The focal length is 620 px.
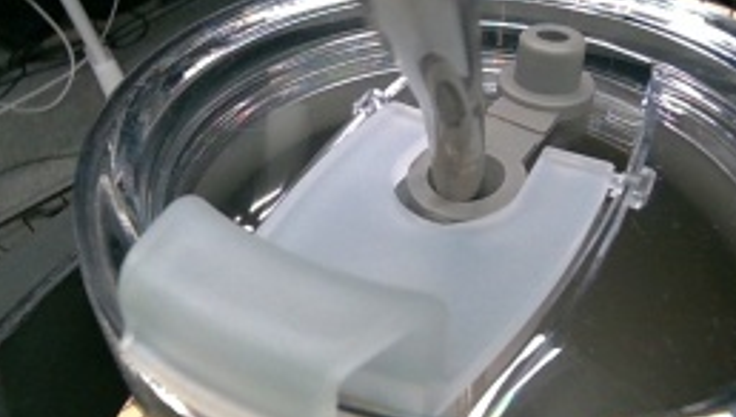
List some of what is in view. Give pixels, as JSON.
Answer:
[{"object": "clear lid", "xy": [512, 252]}]

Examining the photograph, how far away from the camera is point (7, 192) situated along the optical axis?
1489 millimetres

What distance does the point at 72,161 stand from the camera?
152.9 cm

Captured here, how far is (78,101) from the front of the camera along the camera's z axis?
1.721 meters

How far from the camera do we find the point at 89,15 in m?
1.853

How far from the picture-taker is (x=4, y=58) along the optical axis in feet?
6.268

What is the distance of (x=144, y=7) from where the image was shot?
2.009m
